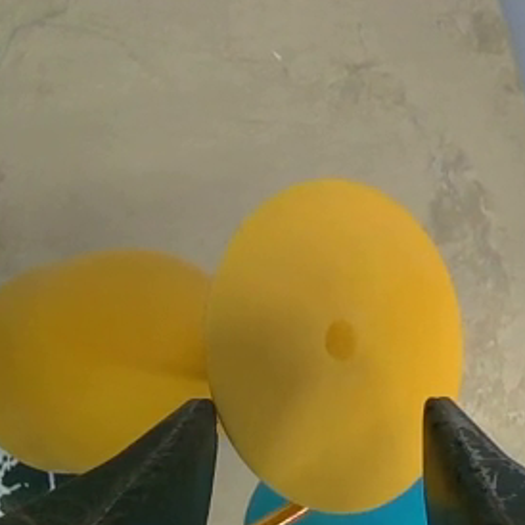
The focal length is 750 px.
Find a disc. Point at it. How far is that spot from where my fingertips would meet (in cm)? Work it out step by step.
Where the fingertips would meet: at (319, 413), depth: about 14.8 cm
Disc: at (332, 319), depth: about 16.1 cm
Ahead = object depth - fingertip depth = 16.1 - 14.8 = 1.3 cm
Right of the fingertips: about 0.2 cm
Down from the fingertips: about -1.8 cm
Distance = sqrt(ahead^2 + right^2 + down^2) = sqrt(1.3^2 + 0.2^2 + (-1.8)^2) = 2.2 cm
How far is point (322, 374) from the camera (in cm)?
15.9
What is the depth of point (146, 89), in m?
0.468
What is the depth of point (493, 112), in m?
0.699
